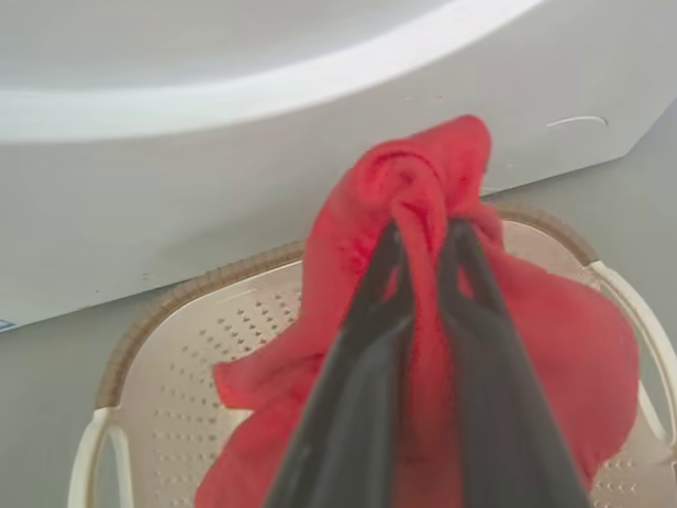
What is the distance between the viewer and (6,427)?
0.498 m

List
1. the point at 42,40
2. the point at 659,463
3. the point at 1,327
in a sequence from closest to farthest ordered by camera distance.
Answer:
1. the point at 42,40
2. the point at 659,463
3. the point at 1,327

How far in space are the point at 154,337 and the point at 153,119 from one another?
126mm

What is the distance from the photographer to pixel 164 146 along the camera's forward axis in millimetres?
293

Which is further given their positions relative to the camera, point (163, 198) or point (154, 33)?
point (163, 198)

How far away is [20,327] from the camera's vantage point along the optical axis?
0.522 meters

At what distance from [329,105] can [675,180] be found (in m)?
0.401

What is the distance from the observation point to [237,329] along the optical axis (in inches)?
15.10

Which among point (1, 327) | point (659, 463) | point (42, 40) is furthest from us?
point (1, 327)

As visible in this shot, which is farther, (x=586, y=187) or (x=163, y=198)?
(x=586, y=187)

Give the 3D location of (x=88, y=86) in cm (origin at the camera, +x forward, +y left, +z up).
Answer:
(26.5, 11.3, 7.7)

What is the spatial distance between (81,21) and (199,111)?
64 millimetres

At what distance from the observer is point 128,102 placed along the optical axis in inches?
10.77

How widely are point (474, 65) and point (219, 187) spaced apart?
0.555 ft

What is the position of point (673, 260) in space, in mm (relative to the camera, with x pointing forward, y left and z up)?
(471, -314, -9)

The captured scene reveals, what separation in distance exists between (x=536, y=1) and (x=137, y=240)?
294 mm

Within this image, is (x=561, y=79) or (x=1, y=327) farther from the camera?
(x=1, y=327)

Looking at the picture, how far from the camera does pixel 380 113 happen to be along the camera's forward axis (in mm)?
299

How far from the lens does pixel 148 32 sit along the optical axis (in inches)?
9.68

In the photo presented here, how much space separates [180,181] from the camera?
329 mm

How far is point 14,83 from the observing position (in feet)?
0.834

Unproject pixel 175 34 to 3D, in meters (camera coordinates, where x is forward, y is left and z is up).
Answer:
(0.249, 0.072, 0.098)

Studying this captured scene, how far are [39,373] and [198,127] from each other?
32.7cm
